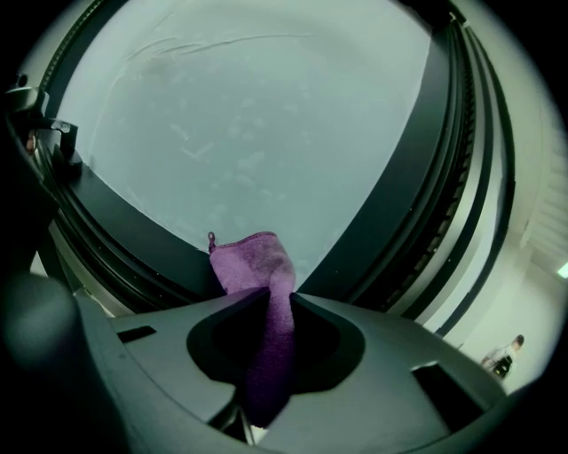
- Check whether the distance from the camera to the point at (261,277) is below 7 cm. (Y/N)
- N
